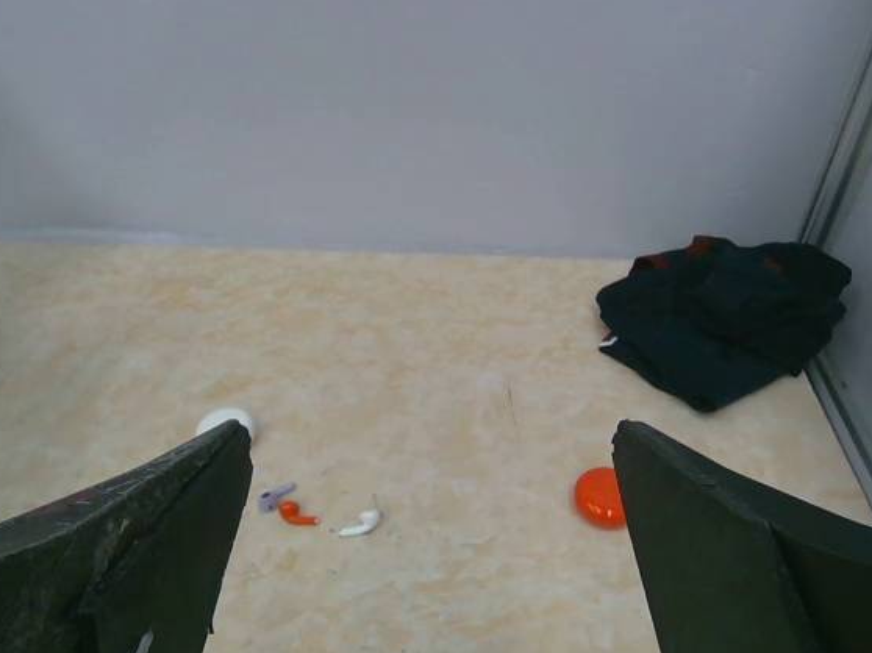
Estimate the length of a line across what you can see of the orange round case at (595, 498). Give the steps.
Actual size ≈ 4.5 cm
Endpoints: (589, 469), (603, 528)
Apparent size = √((603 - 589)² + (528 - 469)²) = 61 px
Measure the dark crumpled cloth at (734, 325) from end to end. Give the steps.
Actual size ≈ 21.1 cm
Endpoints: (599, 316), (831, 333)
Apparent size = √((831 - 599)² + (333 - 316)²) = 233 px
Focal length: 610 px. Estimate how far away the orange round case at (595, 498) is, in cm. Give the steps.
Distance = focal length × actual size / apparent size = 610 × 4.5 / 61 = 45.0 cm
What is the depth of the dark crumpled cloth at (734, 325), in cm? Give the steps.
Distance = focal length × actual size / apparent size = 610 × 21.1 / 233 = 55.2 cm
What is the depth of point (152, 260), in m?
0.763
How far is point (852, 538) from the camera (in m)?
0.077
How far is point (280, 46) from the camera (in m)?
0.633
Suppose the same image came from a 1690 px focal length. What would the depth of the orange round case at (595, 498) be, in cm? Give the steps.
Distance = focal length × actual size / apparent size = 1690 × 4.5 / 61 = 124.7 cm
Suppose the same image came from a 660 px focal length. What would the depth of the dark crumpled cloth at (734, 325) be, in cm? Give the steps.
Distance = focal length × actual size / apparent size = 660 × 21.1 / 233 = 59.8 cm
